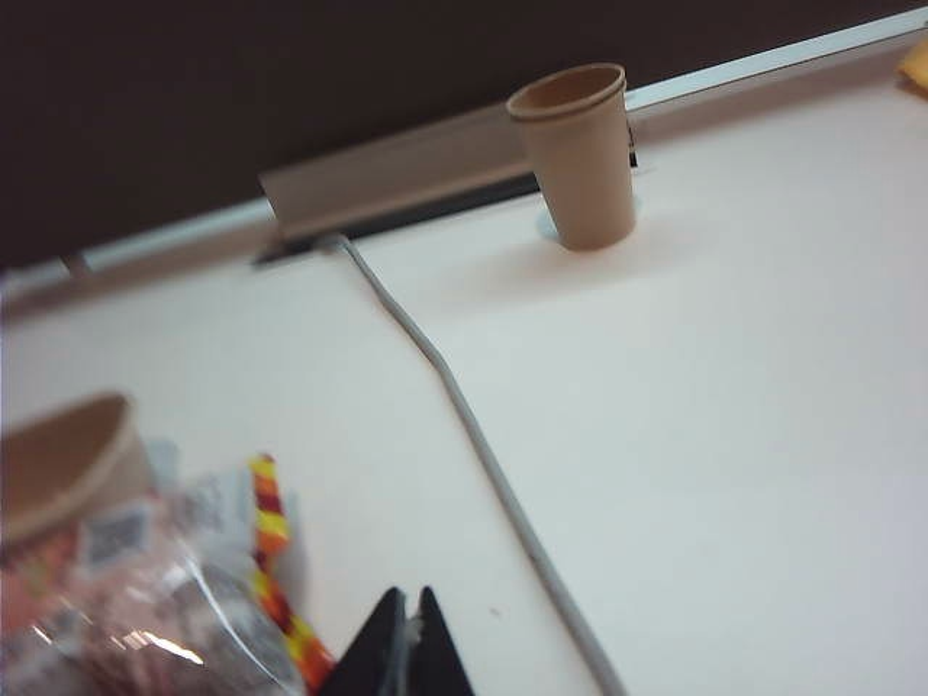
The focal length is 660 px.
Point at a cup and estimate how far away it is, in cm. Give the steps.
Location: (579, 155)
Endpoints: (558, 73), (623, 236)
Apparent size = sqrt((623 - 558)**2 + (236 - 73)**2) = 175 px
Actual size ~ 11.5 cm
Distance from the camera = focal length * actual size / apparent size = 660 * 11.5 / 175 = 43.4 cm
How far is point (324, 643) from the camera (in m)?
0.261
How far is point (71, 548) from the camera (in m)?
0.256
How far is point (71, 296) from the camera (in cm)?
76.8
